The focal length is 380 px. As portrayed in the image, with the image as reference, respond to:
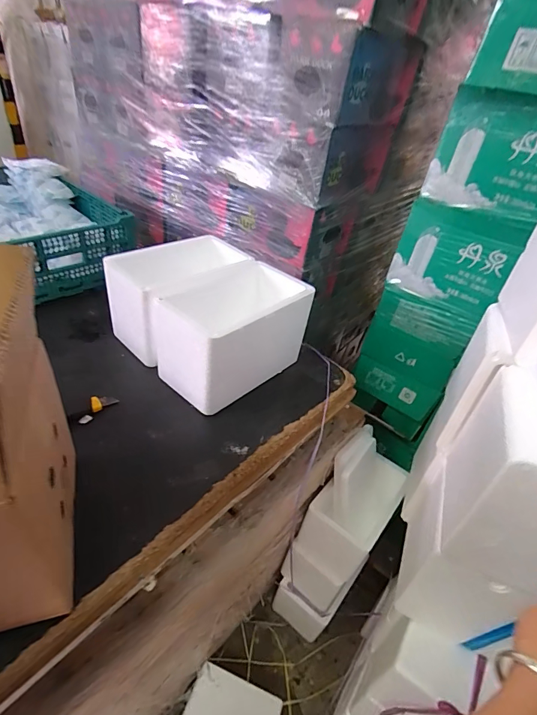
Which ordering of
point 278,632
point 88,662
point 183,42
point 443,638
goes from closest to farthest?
point 88,662 → point 443,638 → point 183,42 → point 278,632

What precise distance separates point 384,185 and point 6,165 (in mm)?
1154

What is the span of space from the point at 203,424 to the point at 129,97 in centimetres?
108.3

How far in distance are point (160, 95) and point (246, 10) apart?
354 millimetres

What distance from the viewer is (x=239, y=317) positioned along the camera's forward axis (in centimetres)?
65.4

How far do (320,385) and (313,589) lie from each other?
640 millimetres

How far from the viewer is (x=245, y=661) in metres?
1.058

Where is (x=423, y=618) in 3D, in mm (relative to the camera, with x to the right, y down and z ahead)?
(266, 453, 652)

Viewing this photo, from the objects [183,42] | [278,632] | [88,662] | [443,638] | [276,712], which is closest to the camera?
[88,662]

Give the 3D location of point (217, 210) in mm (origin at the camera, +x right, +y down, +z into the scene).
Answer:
(-149, -412, 1108)

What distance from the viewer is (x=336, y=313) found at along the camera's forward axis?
128.4 cm

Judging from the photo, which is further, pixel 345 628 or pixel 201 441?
pixel 345 628

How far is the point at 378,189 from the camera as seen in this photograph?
1.108 meters

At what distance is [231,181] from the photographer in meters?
1.037

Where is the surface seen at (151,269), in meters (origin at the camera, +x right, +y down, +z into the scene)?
(-0.248, -0.183, 0.803)

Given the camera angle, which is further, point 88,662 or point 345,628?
point 345,628

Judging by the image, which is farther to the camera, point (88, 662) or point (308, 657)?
point (308, 657)

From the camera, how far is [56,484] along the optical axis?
1.366 feet

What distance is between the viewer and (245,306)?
27.09 inches

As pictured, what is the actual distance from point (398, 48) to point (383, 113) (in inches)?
5.11

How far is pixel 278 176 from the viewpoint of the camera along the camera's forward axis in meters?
1.001

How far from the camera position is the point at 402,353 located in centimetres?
101.1

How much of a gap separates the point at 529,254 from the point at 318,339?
67.6 centimetres
